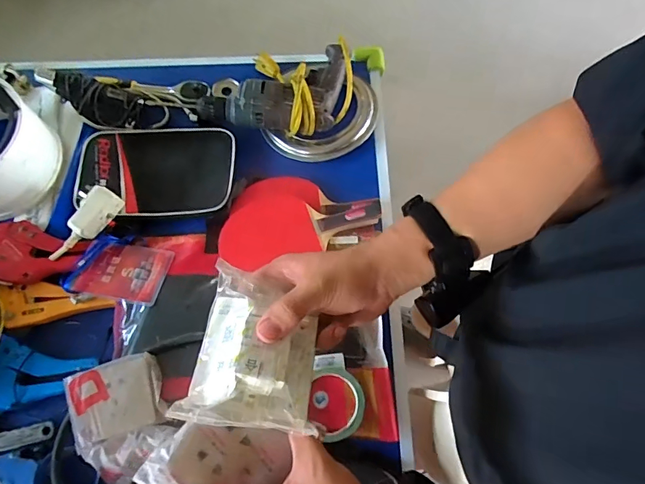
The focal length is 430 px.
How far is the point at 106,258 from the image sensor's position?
671mm

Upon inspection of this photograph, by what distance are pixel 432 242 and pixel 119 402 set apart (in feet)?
1.523

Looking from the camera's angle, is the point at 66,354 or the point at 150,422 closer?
the point at 150,422

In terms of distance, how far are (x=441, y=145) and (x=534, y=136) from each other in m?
1.910

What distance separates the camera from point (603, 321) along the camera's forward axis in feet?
0.884

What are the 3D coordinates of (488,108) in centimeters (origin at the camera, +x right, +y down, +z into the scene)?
(83.8, -67.6, 216.7)

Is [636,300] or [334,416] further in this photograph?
[334,416]

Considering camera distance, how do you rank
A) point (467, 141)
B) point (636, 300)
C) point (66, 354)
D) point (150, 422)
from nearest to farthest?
point (636, 300)
point (150, 422)
point (66, 354)
point (467, 141)

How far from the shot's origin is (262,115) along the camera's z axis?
716 millimetres

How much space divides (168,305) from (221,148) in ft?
0.935

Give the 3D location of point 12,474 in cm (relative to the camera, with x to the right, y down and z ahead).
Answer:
(-39.5, 29.5, 54.5)

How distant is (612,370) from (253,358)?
0.752ft

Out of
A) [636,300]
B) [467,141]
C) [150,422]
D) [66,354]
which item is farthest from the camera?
[467,141]

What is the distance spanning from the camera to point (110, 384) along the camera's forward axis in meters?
0.571

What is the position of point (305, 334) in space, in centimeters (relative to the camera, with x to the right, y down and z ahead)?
(-1.4, 7.5, 34.8)

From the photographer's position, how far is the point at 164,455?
0.305m

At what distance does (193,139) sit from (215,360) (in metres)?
0.546

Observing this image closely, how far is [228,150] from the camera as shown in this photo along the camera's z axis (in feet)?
2.442

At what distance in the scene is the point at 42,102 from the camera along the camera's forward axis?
792 mm

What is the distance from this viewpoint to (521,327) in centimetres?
34.7

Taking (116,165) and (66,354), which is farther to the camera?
(116,165)

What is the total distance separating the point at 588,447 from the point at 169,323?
53.2 cm

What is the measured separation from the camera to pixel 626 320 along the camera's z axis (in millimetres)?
254
